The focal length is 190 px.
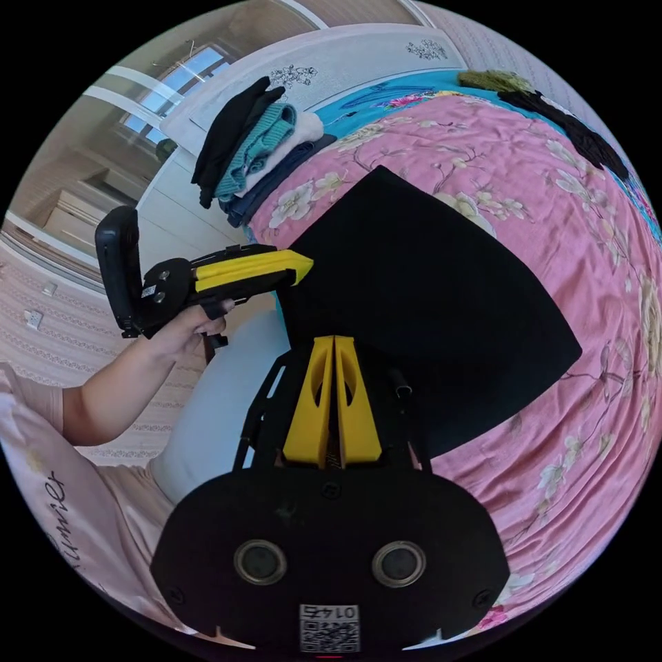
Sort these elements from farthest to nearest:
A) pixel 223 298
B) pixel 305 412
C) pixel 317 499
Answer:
1. pixel 223 298
2. pixel 305 412
3. pixel 317 499

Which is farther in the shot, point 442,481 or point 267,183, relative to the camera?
point 267,183

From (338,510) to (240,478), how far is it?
0.03 metres

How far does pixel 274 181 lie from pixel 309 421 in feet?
1.81

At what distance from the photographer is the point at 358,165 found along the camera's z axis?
0.27 meters

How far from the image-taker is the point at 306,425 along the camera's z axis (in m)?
0.07

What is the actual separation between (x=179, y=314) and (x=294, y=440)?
0.455 feet

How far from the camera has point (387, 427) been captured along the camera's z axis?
6.6cm

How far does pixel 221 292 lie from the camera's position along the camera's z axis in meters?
0.13

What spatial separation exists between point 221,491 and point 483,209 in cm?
31.3

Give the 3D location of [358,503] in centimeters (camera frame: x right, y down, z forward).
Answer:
(0.7, 4.4, 4.0)

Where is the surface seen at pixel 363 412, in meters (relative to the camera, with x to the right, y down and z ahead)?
(0.013, 0.030, 0.073)

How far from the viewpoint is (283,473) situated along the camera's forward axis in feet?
0.16

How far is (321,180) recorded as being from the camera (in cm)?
31.0

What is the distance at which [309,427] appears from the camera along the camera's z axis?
6.7cm

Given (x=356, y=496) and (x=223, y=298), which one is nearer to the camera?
(x=356, y=496)

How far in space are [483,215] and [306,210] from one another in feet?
0.94

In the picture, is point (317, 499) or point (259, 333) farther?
point (259, 333)

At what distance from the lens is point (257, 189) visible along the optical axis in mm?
386

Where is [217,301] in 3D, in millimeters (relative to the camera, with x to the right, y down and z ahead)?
(-90, -28, 135)

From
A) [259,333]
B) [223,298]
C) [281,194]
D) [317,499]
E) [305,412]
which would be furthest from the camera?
[281,194]

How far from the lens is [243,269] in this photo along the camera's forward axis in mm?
144
